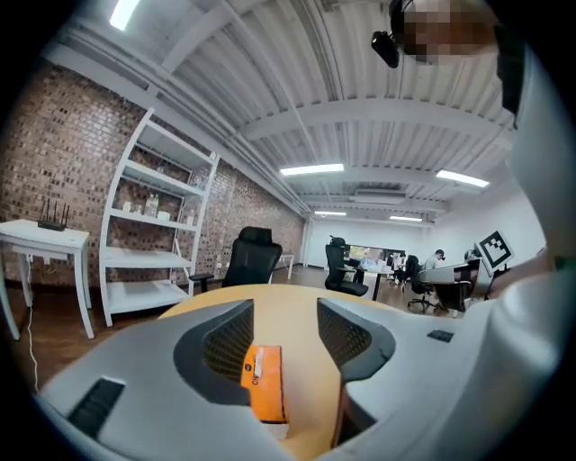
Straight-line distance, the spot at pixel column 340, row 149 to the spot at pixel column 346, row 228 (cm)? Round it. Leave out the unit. 327
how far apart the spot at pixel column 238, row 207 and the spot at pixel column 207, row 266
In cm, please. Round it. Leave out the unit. 125
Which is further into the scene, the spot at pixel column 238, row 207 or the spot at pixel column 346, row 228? spot at pixel column 346, row 228
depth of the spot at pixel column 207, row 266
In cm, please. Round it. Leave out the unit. 205
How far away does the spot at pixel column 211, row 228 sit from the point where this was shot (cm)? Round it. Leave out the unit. 208
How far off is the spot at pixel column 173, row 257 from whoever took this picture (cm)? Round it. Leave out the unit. 131
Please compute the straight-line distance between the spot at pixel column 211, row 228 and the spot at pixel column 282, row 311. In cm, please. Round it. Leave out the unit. 204
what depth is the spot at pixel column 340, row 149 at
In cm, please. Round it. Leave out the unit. 219
